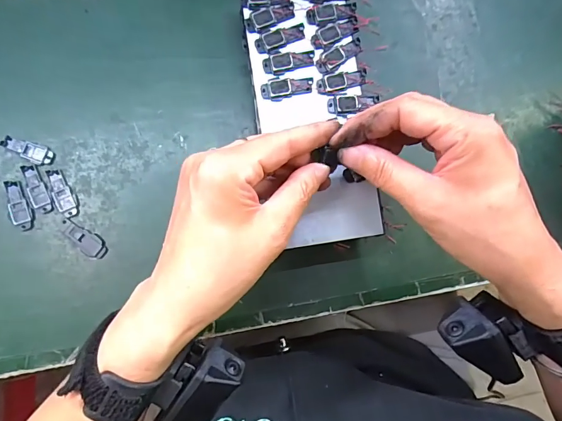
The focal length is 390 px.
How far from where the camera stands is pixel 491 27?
352mm

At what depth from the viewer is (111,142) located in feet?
1.032

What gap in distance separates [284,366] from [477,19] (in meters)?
0.345

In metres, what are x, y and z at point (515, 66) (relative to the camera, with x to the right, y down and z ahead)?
(0.215, -0.132, 0.355)

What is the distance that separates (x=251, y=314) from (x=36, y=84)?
0.835 feet

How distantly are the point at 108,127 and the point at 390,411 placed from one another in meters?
0.289

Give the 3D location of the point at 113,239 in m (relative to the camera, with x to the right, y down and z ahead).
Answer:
(-0.134, 0.023, 0.308)

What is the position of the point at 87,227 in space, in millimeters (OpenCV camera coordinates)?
(-153, 14, 305)

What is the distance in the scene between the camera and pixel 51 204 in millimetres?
304

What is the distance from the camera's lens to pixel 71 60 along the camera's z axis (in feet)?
1.039

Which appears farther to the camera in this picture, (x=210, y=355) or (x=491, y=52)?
(x=491, y=52)

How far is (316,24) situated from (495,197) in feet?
0.617

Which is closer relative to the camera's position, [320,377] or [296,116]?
[320,377]

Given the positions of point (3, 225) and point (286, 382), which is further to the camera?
point (3, 225)

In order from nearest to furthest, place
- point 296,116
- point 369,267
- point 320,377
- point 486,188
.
point 486,188, point 320,377, point 296,116, point 369,267

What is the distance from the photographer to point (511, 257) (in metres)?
0.197

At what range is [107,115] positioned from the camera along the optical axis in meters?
0.317

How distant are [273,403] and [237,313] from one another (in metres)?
0.098

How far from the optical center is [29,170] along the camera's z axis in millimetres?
305

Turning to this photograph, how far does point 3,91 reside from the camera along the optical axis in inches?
12.19

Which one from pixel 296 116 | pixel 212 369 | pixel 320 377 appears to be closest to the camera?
pixel 212 369

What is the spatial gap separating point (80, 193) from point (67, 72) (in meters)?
0.101

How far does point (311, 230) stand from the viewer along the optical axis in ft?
0.942
